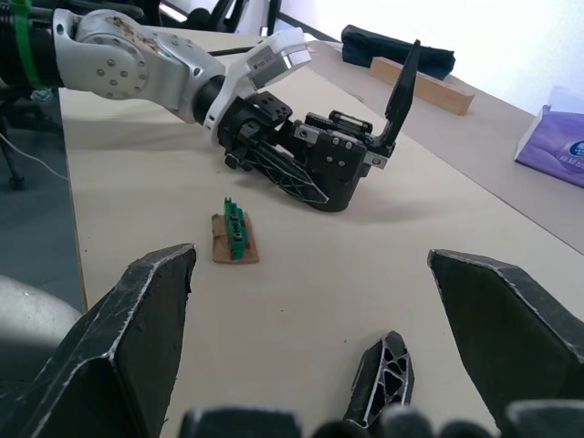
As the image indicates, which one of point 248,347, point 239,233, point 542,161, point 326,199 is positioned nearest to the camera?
point 248,347

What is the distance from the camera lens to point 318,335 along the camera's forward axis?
19.8 centimetres

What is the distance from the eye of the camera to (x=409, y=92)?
242 mm

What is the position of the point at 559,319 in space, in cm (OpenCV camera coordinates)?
(4.7, 1.8, 6.2)

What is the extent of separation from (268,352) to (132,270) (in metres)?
0.127

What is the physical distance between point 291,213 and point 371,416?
162 millimetres

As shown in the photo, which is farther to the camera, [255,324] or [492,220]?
[492,220]

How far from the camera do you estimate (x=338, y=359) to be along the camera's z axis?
0.618ft

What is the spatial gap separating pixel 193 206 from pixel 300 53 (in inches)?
5.55

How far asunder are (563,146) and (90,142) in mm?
520

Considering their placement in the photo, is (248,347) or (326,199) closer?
(248,347)

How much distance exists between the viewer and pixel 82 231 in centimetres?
22.7

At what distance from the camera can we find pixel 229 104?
280 millimetres

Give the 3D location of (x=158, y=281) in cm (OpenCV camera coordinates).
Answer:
(-2.8, 1.3, 7.4)

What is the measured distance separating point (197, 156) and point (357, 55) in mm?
526

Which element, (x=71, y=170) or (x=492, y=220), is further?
(x=492, y=220)

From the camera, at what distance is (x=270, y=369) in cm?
17.7

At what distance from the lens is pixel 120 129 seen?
335mm

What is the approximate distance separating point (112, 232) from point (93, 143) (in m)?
0.118

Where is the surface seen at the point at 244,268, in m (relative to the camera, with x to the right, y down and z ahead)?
(-0.031, 0.032, 0.227)

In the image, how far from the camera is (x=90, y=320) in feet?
0.203

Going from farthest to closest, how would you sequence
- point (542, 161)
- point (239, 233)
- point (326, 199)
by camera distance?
point (542, 161) → point (326, 199) → point (239, 233)

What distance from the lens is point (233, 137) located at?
283mm
